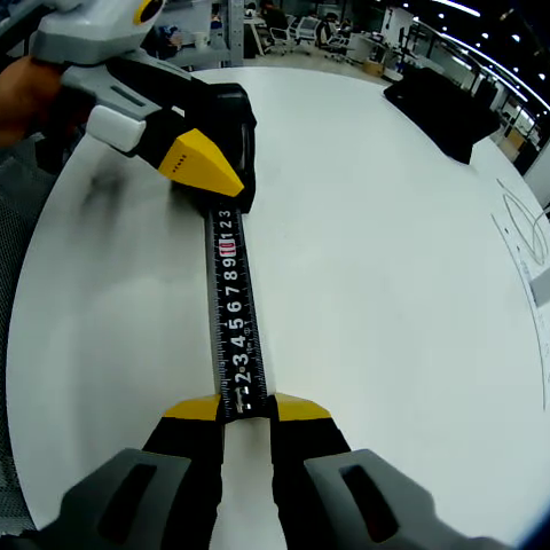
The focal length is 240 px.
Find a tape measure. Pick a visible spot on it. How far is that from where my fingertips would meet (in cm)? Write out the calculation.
Where the fingertips would meet: at (247, 392), depth ≈ 12.5 cm
Tape measure: at (236, 343), depth ≈ 12.3 cm
Forward = object depth − fingertip depth = 12.3 − 12.5 = -0.2 cm
Right of the fingertips ≈ -0.6 cm
Down from the fingertips ≈ -3.0 cm
Straight-line distance = √(forward² + right² + down²) = √((-0.2)² + (-0.6)² + (-3.0)²) = 3.1 cm
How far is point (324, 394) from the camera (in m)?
0.123
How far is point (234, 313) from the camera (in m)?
0.130
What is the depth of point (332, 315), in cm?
14.4
